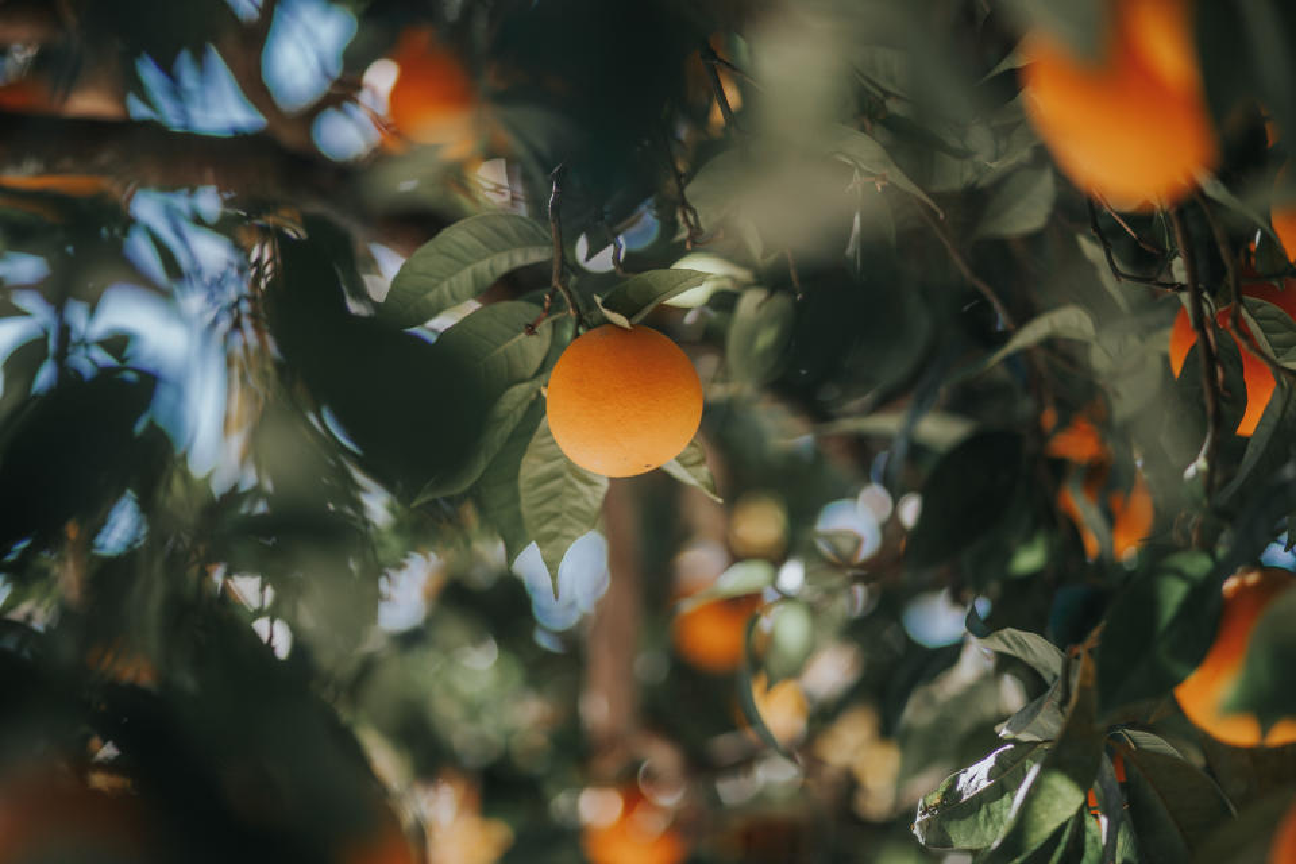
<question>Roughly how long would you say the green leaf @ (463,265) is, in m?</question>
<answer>About 0.088 meters, I think.</answer>
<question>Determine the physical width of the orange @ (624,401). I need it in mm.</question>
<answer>70 millimeters</answer>
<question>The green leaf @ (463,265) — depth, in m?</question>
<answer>Looks like 0.554 meters.</answer>
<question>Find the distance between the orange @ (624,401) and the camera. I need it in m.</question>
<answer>That's 0.515 meters.</answer>
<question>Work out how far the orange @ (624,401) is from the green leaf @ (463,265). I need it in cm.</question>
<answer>Somewhere around 10.9 centimeters.</answer>
